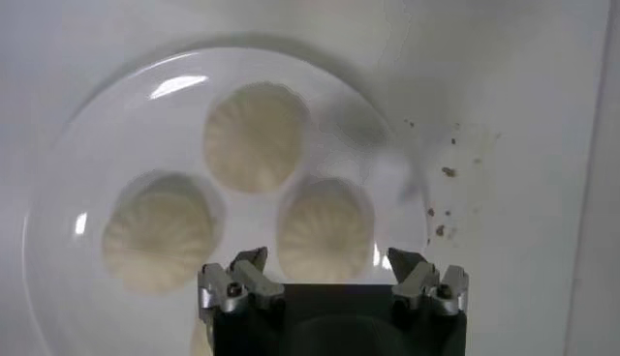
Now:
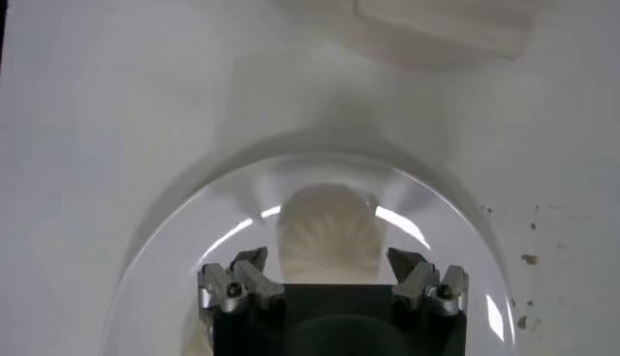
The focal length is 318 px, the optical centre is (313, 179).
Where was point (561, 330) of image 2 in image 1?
[476, 239]
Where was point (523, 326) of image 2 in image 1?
[440, 233]
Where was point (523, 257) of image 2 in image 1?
[443, 170]
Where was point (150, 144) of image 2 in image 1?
[86, 42]
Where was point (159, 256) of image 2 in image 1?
[88, 141]
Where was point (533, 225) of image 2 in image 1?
[453, 140]
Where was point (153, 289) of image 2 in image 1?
[83, 173]
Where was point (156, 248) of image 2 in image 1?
[85, 132]
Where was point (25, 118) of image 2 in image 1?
out of view
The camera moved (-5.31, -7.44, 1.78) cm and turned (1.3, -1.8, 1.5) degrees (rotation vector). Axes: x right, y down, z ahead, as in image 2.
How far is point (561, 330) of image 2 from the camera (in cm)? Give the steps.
In image 1: (476, 239)
Lens distortion: small
Without the rotation = (476, 239) rotated by (-1.3, 1.8, -1.5) degrees = (491, 243)
Shift in y = 243 − 330 = -87 px
Pixels from centre = 243 − 179 = 64 px
Depth = (focal length × move down − pixels from centre × move ahead) ÷ shift = (318 × (-7.44) − 64 × 1.78) ÷ (-87) = (-2365.92 − 113.92) ÷ (-87) = -2479.84 ÷ (-87) = 28.5 cm
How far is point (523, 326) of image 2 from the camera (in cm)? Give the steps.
In image 1: (440, 233)
Lens distortion: small
Without the rotation = (440, 233) rotated by (-1.3, 1.8, -1.5) degrees = (454, 238)
Shift in y = 238 − 326 = -88 px
Pixels from centre = 238 − 179 = 59 px
Depth = (focal length × move down − pixels from centre × move ahead) ÷ shift = (318 × (-7.44) − 59 × 1.78) ÷ (-88) = (-2365.92 − 105.02) ÷ (-88) = -2470.94 ÷ (-88) = 28.1 cm
